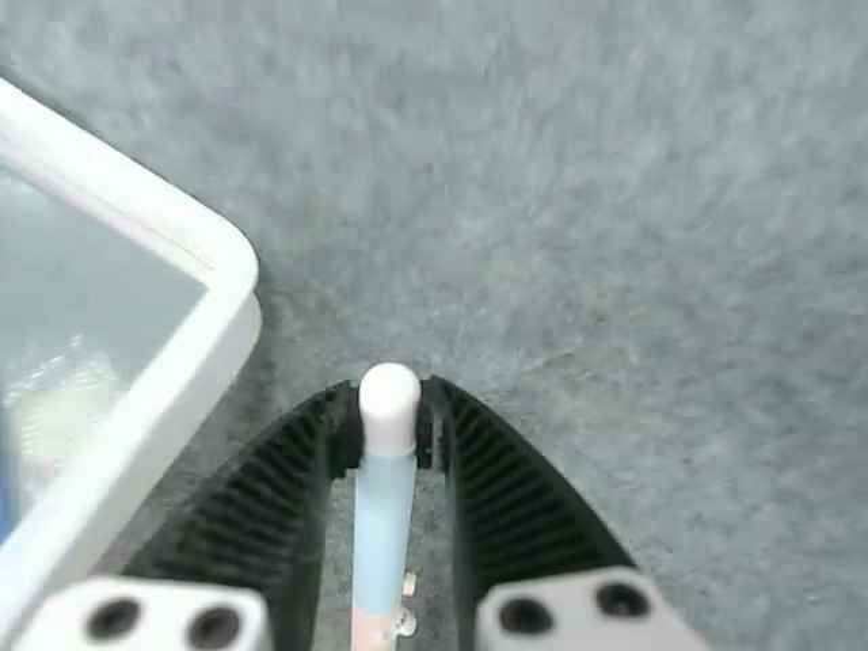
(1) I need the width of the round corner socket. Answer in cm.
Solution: No round corner socket visible.
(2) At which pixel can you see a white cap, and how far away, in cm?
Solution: (x=389, y=404), 12.4 cm
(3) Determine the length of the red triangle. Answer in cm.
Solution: Red triangle not found.
